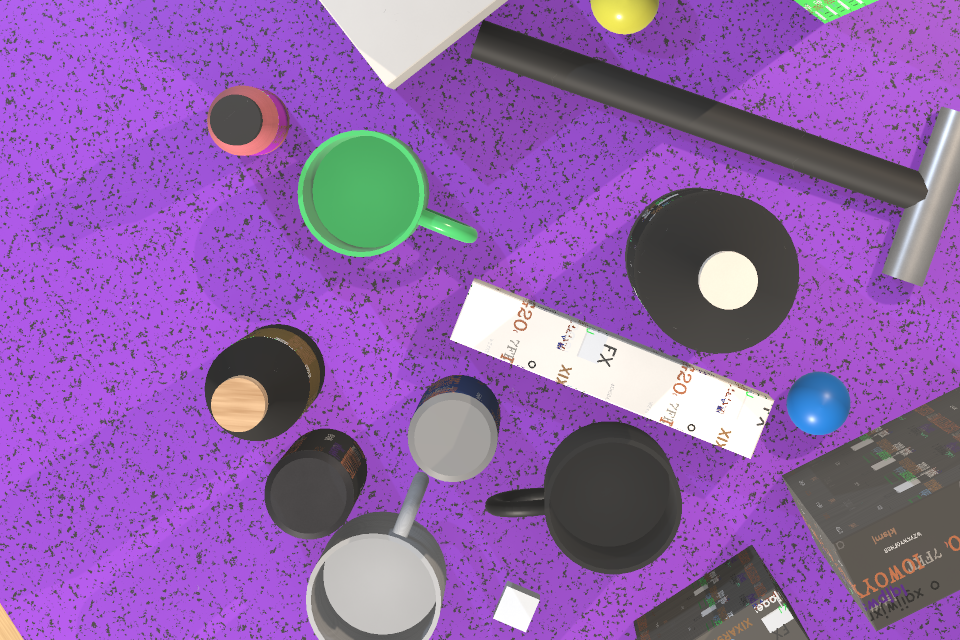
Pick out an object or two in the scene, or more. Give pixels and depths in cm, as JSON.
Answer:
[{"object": "mug", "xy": [379, 577], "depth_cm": 173.3}, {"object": "bottle", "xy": [712, 269], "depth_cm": 140.9}]

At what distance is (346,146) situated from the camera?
1716 mm

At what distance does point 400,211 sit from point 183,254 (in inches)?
5.55

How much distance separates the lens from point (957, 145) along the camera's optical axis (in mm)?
1686

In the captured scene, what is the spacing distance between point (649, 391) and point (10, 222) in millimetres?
420

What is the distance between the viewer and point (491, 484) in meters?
1.732

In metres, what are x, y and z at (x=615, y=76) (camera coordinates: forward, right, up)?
(1.690, 0.084, 0.151)

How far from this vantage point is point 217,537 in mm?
1738

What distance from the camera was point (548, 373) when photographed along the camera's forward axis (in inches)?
66.21

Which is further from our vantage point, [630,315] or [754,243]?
[630,315]

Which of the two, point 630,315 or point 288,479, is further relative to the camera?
point 630,315

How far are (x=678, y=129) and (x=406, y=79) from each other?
0.570 feet

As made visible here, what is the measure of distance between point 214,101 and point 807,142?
0.368 meters

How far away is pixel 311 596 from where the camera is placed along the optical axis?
5.388 feet

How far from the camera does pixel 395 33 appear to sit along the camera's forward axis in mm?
1626

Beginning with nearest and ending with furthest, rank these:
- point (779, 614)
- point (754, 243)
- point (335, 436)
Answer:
point (754, 243)
point (779, 614)
point (335, 436)

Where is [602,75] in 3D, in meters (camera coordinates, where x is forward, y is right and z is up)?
(1.689, 0.076, 0.152)

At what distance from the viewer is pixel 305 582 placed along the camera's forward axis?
1738 millimetres
